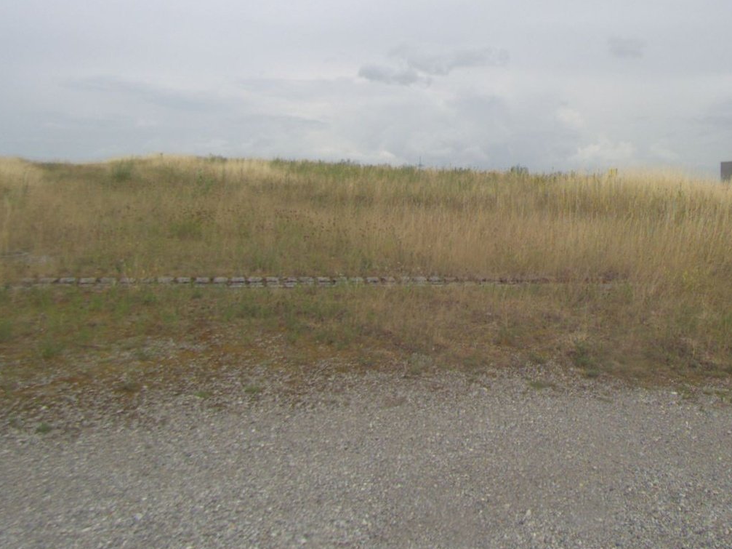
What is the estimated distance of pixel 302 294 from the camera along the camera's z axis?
7083mm

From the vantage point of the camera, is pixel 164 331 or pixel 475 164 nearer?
pixel 164 331

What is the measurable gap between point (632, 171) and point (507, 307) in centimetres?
1455

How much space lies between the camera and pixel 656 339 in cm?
644

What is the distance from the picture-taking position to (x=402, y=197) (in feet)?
62.3

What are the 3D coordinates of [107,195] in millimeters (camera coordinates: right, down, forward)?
(-6388, -1956, 19293)

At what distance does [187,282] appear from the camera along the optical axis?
8.60 meters

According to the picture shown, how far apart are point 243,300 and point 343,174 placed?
1652cm

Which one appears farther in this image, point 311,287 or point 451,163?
point 451,163

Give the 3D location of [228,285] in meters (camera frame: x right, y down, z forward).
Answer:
(-1.29, 0.09, 7.25)

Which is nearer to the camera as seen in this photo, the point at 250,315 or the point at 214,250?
the point at 250,315

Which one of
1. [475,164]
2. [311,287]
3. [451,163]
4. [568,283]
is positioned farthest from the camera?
[451,163]

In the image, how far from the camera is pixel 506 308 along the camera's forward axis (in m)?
7.02

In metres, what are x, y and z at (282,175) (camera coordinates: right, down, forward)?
(-2.62, -3.07, 23.70)

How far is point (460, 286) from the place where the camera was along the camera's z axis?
7.78 metres

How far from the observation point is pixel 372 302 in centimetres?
678

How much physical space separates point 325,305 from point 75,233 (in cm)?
611

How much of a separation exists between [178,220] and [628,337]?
8.33 metres

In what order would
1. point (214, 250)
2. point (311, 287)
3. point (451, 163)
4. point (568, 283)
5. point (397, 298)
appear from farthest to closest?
point (451, 163)
point (214, 250)
point (568, 283)
point (311, 287)
point (397, 298)

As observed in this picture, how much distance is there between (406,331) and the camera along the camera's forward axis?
6106 millimetres

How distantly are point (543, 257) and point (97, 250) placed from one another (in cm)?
584

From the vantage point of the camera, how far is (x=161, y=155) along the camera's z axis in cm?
4291

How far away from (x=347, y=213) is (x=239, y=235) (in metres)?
3.70
